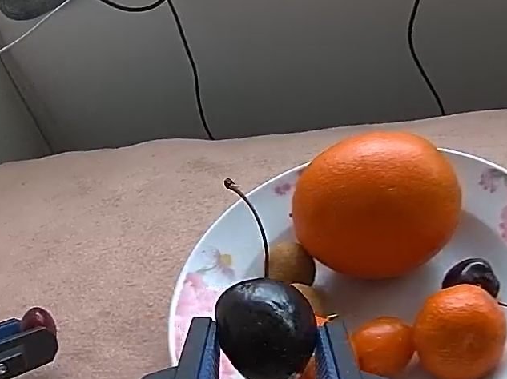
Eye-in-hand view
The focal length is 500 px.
I'm about to grab the orange fruit located at (379, 201). How wide is it (cm)? No need to be exact. Digits only. 7
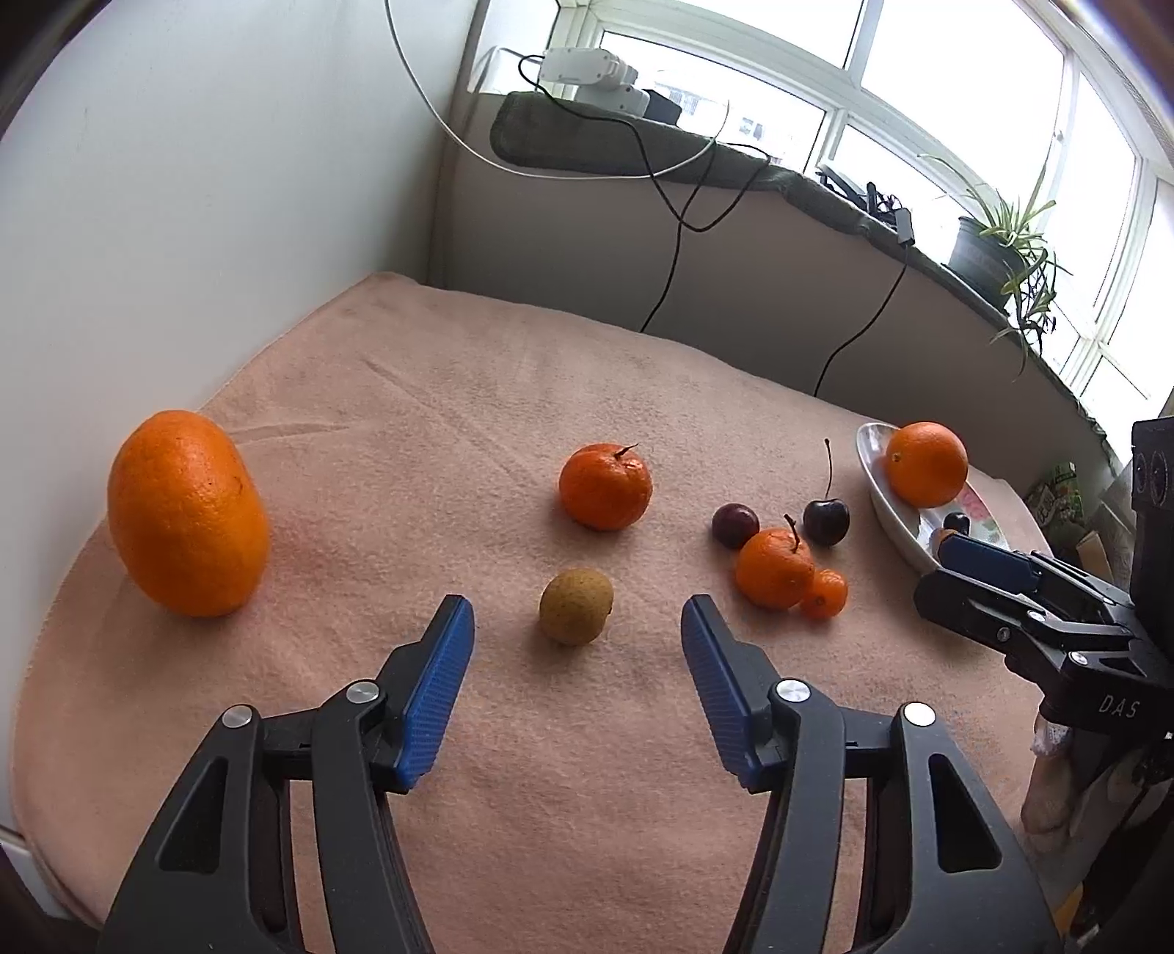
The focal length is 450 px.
I'm about to grab the small yellow-brown fruit located at (577, 601). How wide is it (cm)? No need to be exact. Digits only. 2
